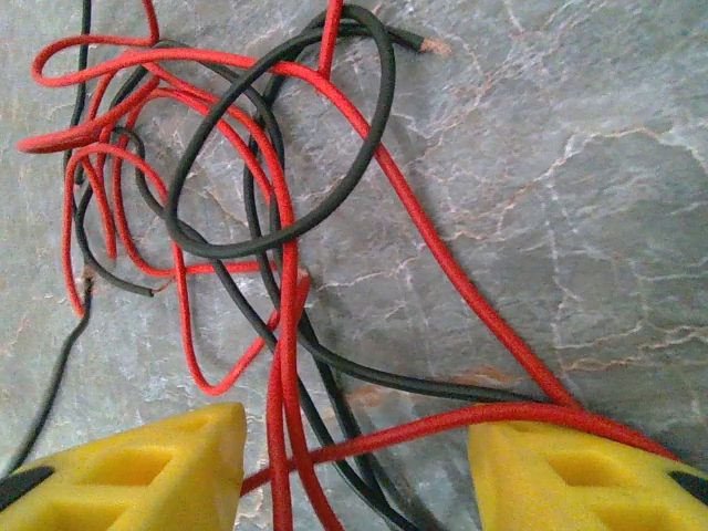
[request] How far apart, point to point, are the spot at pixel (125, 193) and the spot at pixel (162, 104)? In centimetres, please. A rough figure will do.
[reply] Around 5 cm.
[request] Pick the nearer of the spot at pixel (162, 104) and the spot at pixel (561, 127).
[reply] The spot at pixel (561, 127).
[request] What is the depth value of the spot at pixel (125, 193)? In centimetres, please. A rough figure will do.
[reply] Around 19 cm.
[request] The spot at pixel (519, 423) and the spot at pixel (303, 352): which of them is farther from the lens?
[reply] The spot at pixel (303, 352).
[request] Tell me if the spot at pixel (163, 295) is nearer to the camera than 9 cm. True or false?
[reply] False.
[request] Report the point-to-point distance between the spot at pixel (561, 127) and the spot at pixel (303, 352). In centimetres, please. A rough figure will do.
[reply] Around 9 cm.
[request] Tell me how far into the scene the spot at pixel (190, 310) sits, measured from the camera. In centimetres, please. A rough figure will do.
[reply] Around 16 cm.
